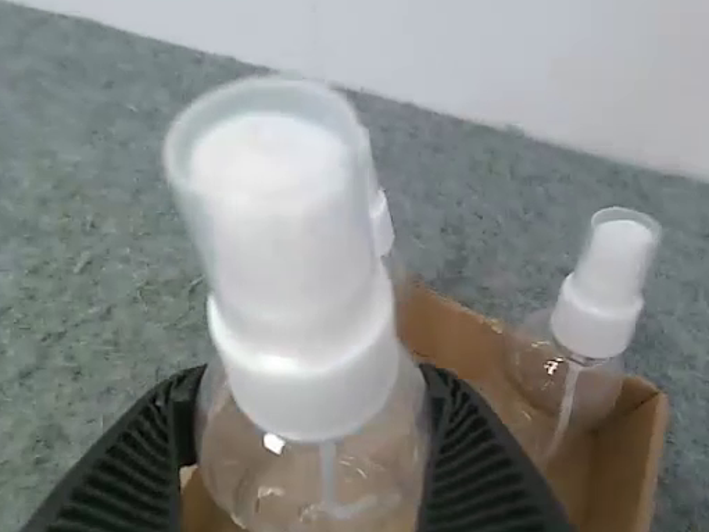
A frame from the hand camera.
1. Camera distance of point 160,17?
21.5 in
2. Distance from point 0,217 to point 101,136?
3.8 in
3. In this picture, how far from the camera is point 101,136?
18.5 in
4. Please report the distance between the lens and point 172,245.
16.4 in
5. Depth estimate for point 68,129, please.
18.6 in
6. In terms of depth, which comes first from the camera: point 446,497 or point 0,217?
point 446,497
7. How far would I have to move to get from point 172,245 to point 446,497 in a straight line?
13.8 in
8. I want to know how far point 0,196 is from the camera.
16.9 in
